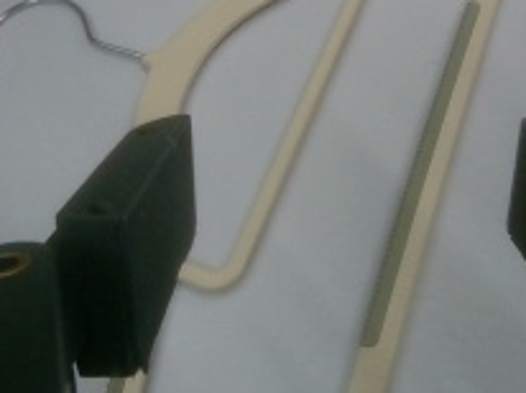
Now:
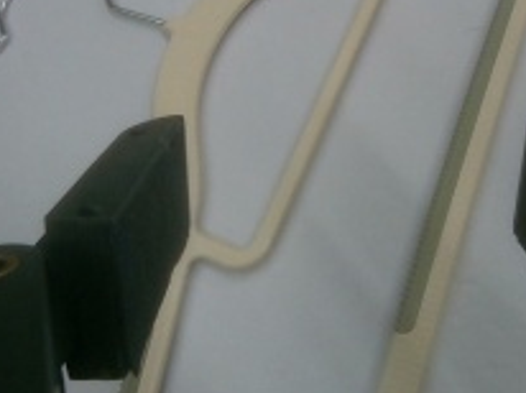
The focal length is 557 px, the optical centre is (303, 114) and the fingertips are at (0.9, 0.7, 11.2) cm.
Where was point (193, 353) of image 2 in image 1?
[171, 371]
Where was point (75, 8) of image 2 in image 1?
[56, 42]
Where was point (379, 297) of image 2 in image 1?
[345, 314]
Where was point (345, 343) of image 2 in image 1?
[315, 357]
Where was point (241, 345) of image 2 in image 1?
[217, 362]
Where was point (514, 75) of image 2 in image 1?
[470, 104]
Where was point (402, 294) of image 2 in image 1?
[367, 310]
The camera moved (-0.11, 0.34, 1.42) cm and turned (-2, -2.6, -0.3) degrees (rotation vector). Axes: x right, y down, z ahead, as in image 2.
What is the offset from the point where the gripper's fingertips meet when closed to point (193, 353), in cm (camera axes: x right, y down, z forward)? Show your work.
Match in image 1: (171, 371)
Lens distortion: small
Without the rotation = (171, 371) rotated by (2, 2.6, 0.3) degrees = (198, 345)
Shift in y = 345 - 353 = -8 px, too small to triangulate
Depth by eye ≈ 16.9 cm
Right of the camera = (x - centre x) × depth / focal length = (193 - 303) × 16.9 / 557 = -3.3 cm
Down from the camera = (y - centre y) × depth / focal length = (353 - 114) × 16.9 / 557 = 7.3 cm
Offset = (right, down, depth) - fingertips = (-3.3, 7.3, 16.9) - (0.9, 0.7, 11.2) = (-4.2, 6.6, 5.7) cm
If I closed now, would that point be between the fingertips? no
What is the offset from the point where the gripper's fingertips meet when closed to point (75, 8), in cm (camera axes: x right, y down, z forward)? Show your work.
Match in image 1: (56, 42)
Lens distortion: small
Without the rotation = (56, 42) rotated by (2, 2.6, 0.3) degrees = (85, 22)
Shift in y = 22 - 8 = 14 px
Pixels from centre = 22 - 114 = -92 px
Depth = (focal length × move down - pixels from centre × move ahead) / shift = (557 × 0.34 - (-92) × 1.42) / 14 = (189.38 - (-130.64)) / 14 = 320.02 / 14 = 22.9 cm
Right of the camera = (x - centre x) × depth / focal length = (75 - 303) × 22.9 / 557 = -9.4 cm
Down from the camera = (y - centre y) × depth / focal length = (8 - 114) × 22.9 / 557 = -4.4 cm
Offset = (right, down, depth) - fingertips = (-9.4, -4.4, 22.9) - (0.9, 0.7, 11.2) = (-10.3, -5.1, 11.7) cm
If I closed now, would that point be between the fingertips? no
